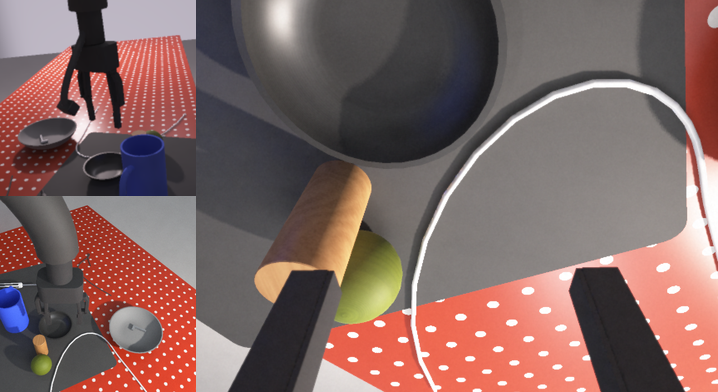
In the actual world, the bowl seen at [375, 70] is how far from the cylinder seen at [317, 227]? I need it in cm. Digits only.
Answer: 6.8
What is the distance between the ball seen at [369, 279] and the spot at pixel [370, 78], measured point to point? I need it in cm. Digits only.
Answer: 9.4
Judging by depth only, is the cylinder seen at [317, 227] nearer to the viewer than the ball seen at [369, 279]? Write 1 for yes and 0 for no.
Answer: 1
